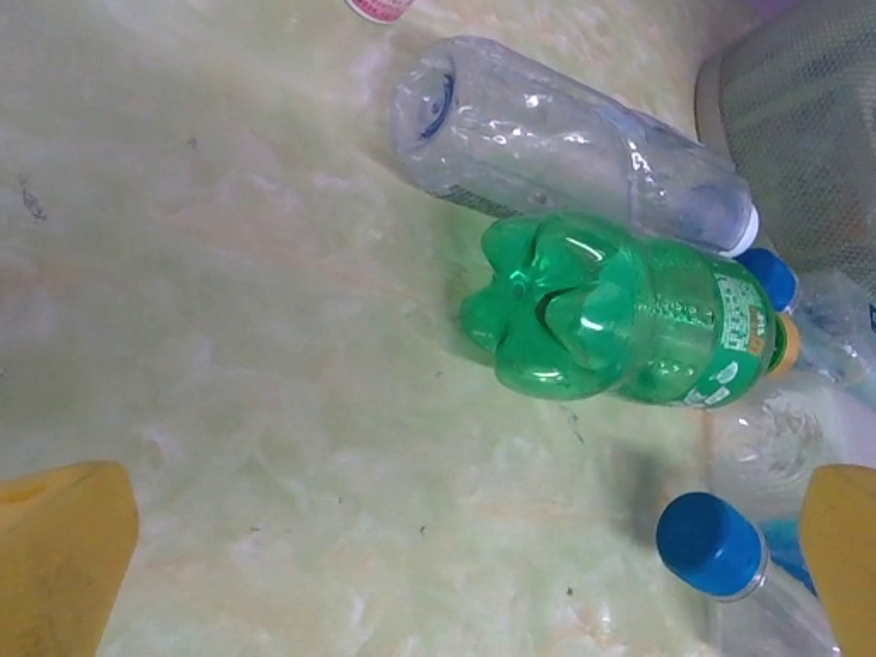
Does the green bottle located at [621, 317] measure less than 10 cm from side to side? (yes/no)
yes
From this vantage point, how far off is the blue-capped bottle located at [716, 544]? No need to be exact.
0.22 m
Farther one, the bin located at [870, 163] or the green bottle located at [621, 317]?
the bin
